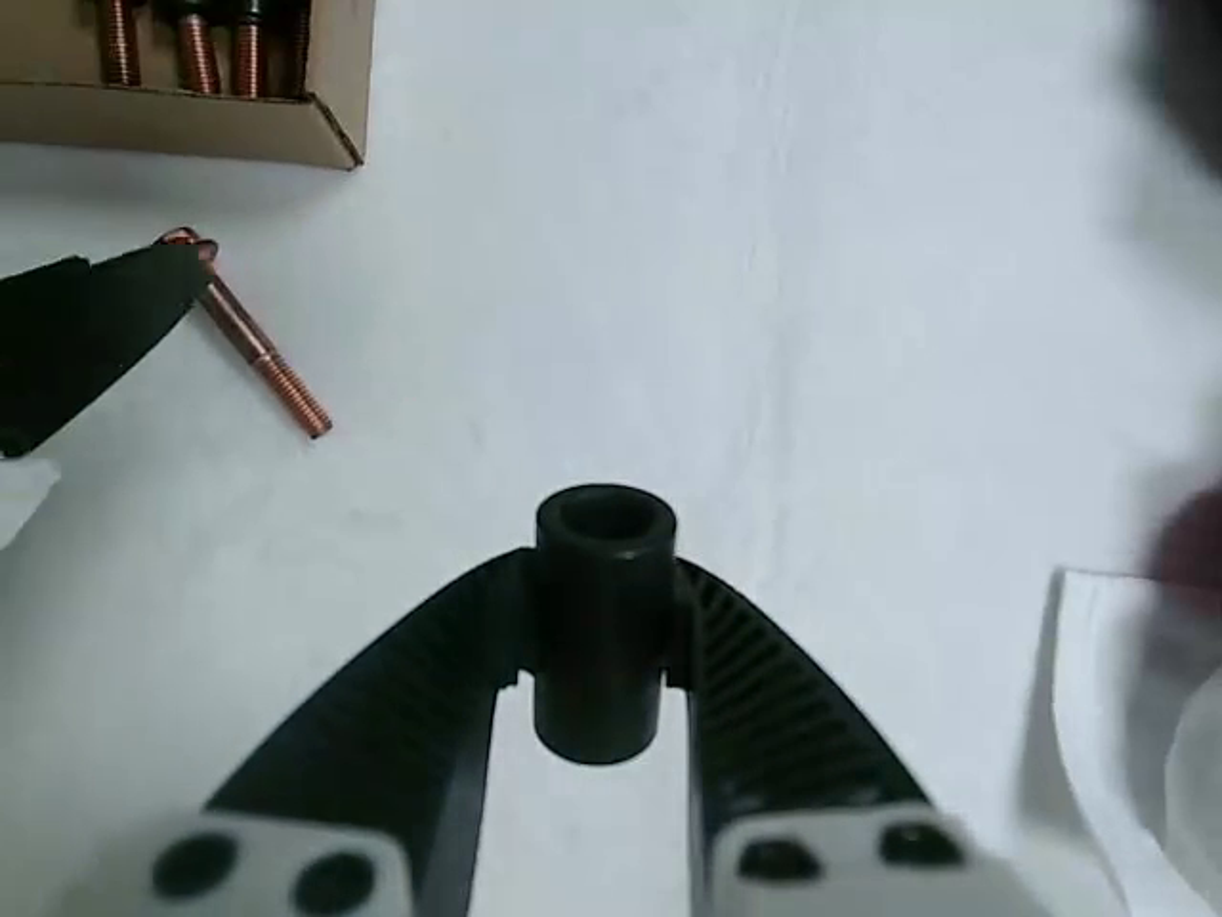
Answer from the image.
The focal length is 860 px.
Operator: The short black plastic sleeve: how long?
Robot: around 4.2 cm
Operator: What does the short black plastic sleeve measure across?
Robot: around 2.0 cm
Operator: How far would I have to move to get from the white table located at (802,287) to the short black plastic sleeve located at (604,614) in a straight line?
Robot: around 18.9 cm
